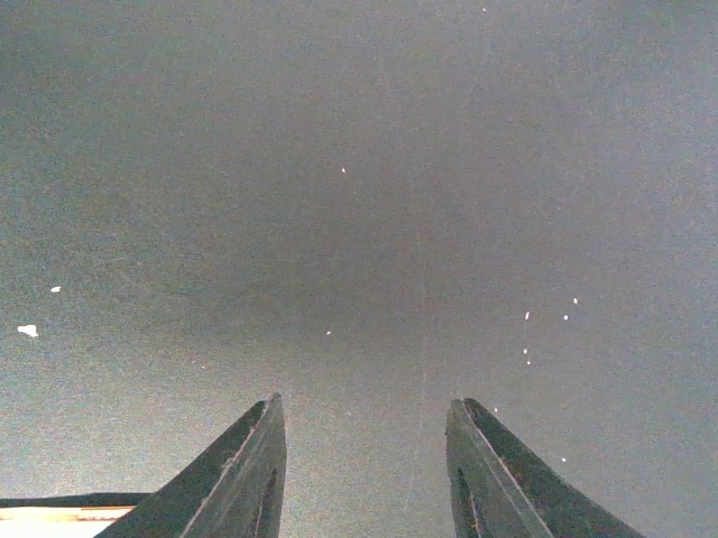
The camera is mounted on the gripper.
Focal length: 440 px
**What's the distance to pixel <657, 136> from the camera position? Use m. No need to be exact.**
0.33 metres

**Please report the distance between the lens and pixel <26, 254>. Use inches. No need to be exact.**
7 inches

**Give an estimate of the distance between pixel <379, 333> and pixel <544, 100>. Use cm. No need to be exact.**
20 centimetres

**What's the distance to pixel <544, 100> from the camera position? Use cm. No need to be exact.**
29 centimetres

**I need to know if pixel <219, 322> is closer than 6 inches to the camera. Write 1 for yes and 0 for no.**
0

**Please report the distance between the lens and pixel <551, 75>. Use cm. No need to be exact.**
30 centimetres

